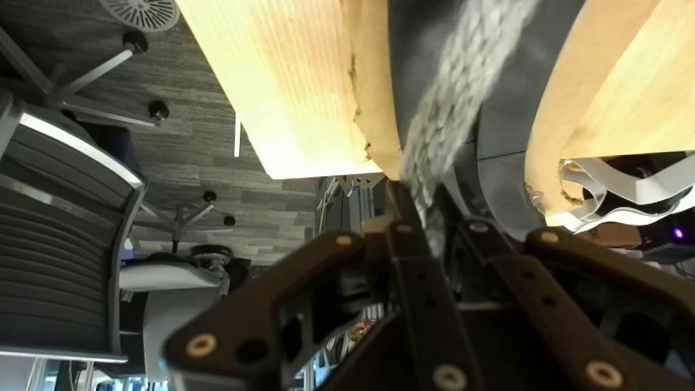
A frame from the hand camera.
Is it point [500, 297] or point [297, 109] that's farther from the camera? Use a full sentence.
Answer:
Of the two, point [500, 297] and point [297, 109], the farther is point [297, 109].
distance from camera to point [223, 139]? Use a full sentence.
Answer:
Relative to the camera, point [223, 139] sits at a depth of 1964 mm.
Need depth of point [115, 288] from the camera. Use a full sentence.
Answer:
In this image, the depth of point [115, 288] is roughly 1282 mm.
